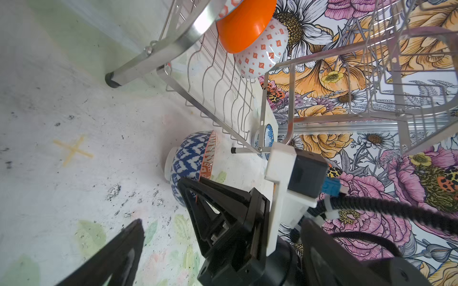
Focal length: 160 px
gripper translation to the glossy orange bowl at x=240, y=27 = 3.1 centimeters right, 11.9 centimeters up and 23.2 centimeters forward
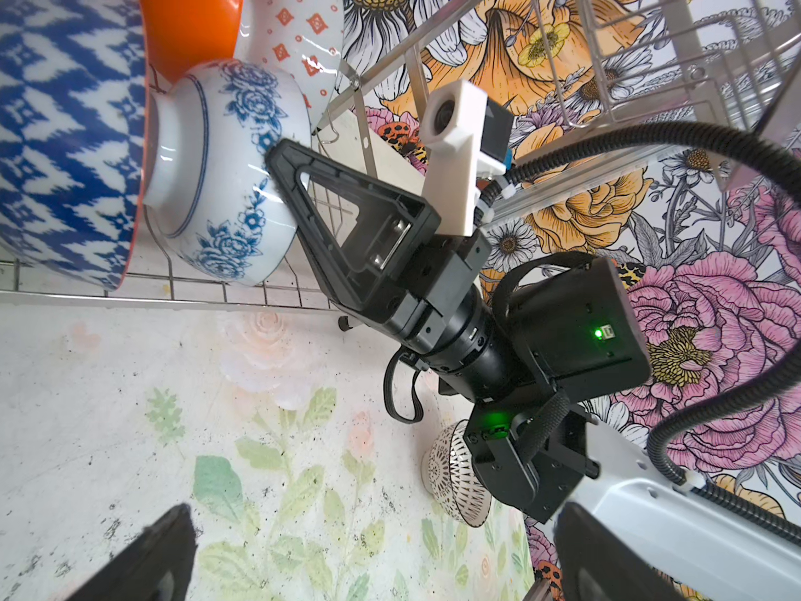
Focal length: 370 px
gripper translation to the blue-white floral bowl at x=56, y=56 = 9.7 centimeters left, 10.4 centimeters up and 7.4 centimeters forward
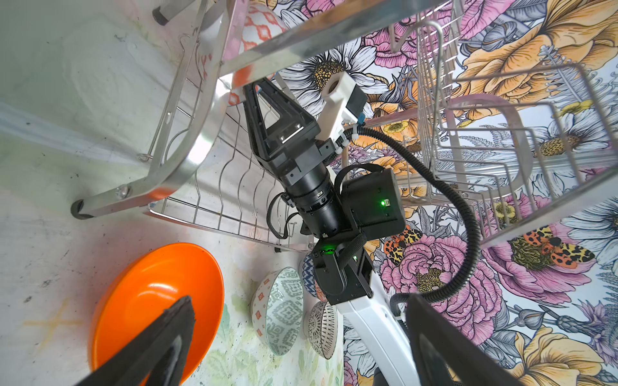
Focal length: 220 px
gripper translation to the dish rack at x=204, y=156 = 5.8 centimeters left, 4.3 centimeters up and 6.6 centimeters forward
